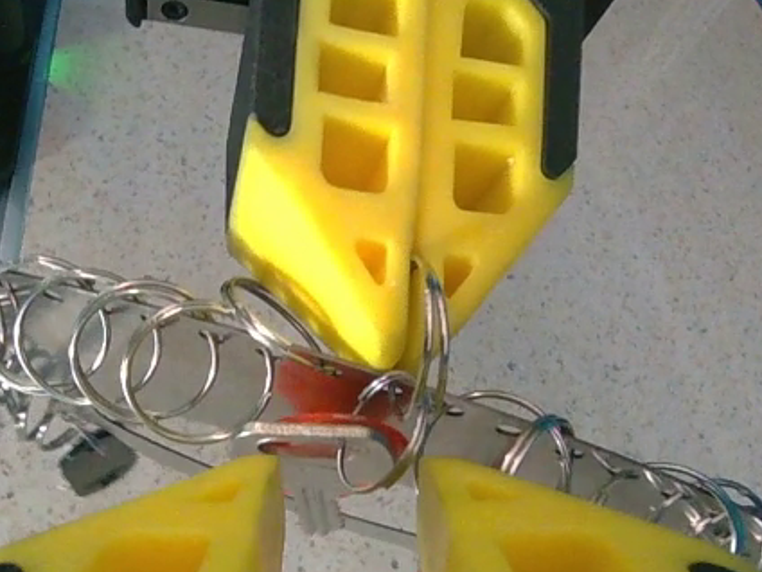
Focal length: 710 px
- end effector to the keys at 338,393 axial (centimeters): 2
